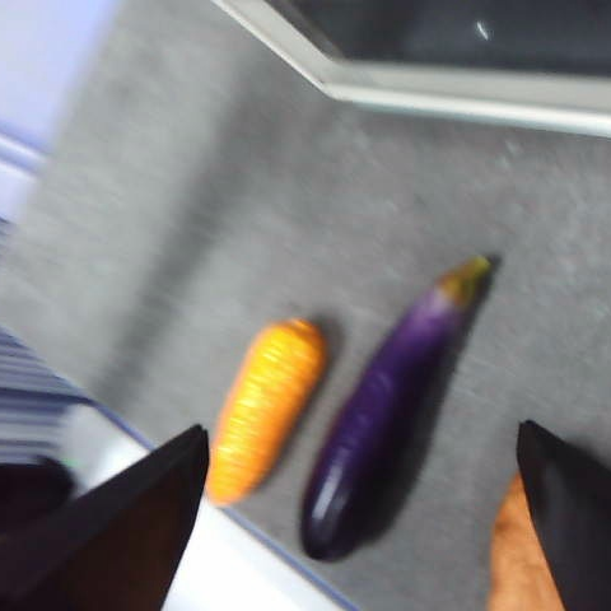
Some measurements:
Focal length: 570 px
Query: Need the corn cob at (265, 401)'s length. Answer in metres. Leave out the unit.
Result: 0.137
Query: Jaw opening for the corn cob at (265, 401) in metres? Leave out the unit.
Result: 0.048
Query: Can you tell me whether the corn cob at (265, 401) or the eggplant at (385, 396) is closer to the camera?
Result: eggplant
